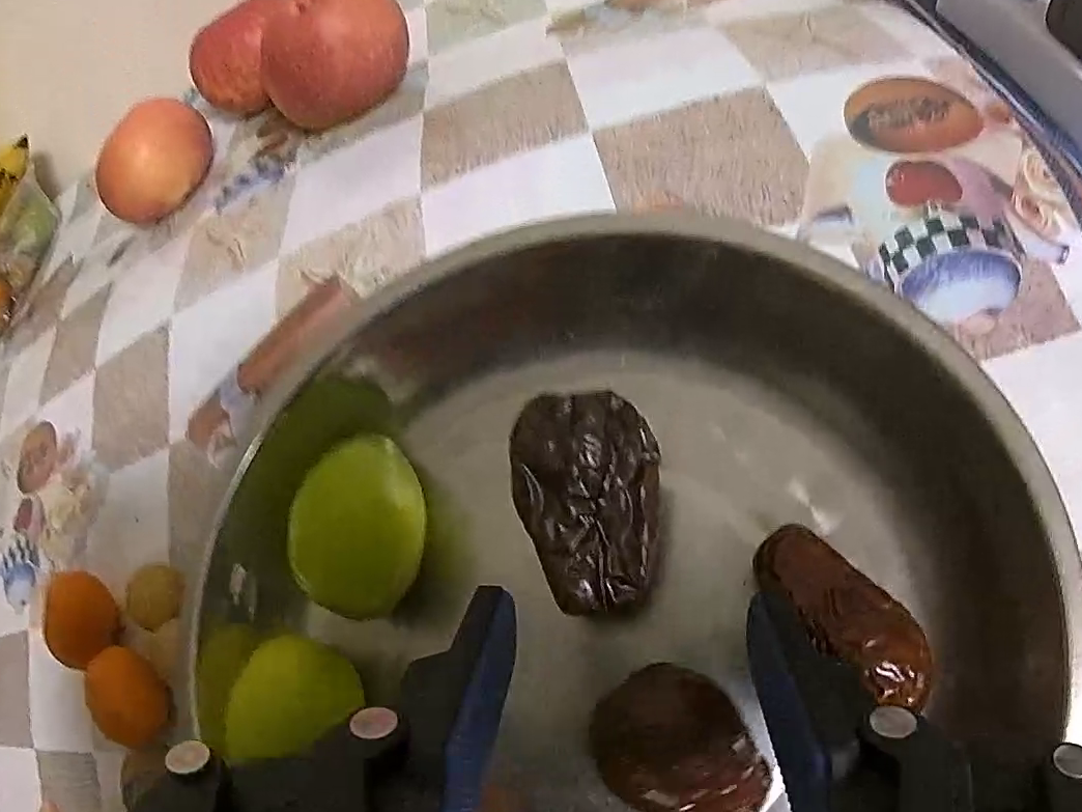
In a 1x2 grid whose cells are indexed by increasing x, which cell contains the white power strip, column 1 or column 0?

column 1

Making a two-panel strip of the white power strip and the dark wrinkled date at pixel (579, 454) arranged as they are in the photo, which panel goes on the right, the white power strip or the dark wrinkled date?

the white power strip

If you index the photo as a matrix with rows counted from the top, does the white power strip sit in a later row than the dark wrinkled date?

no

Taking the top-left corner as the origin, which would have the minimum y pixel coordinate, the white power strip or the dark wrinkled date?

the white power strip

